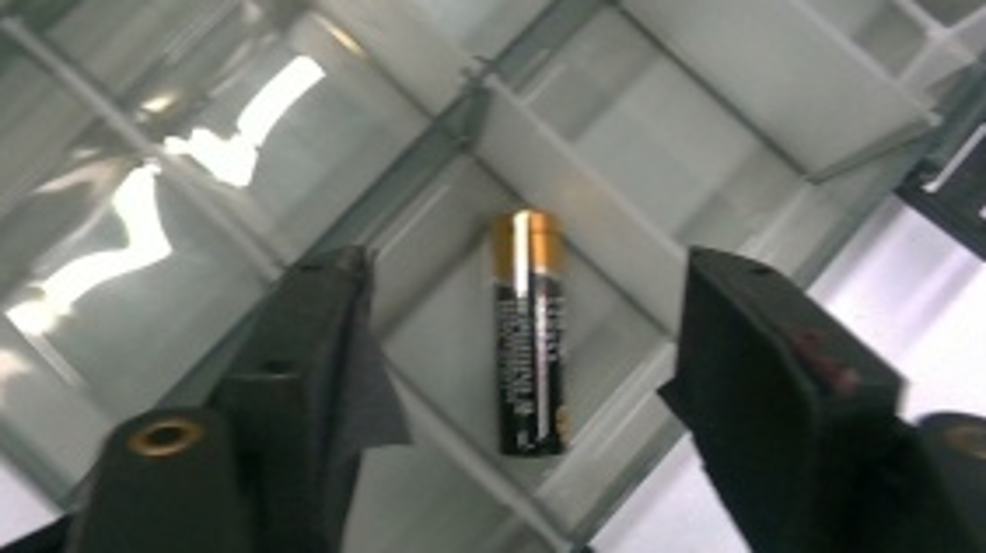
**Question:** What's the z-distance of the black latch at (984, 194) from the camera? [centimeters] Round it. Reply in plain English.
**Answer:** The black latch at (984, 194) appears at a camera distance of 15 cm.

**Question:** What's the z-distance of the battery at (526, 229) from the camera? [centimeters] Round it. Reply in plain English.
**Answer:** The battery at (526, 229) appears at a camera distance of 15 cm.

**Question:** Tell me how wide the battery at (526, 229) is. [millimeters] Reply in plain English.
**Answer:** The width of the battery at (526, 229) is 12 mm.

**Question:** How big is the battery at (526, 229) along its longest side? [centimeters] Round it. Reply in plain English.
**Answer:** The real-world length of the battery at (526, 229) comes to approximately 5 cm.

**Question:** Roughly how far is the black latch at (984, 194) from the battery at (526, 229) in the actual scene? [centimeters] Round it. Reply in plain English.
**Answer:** The distance of the black latch at (984, 194) from the battery at (526, 229) is about 9 cm.

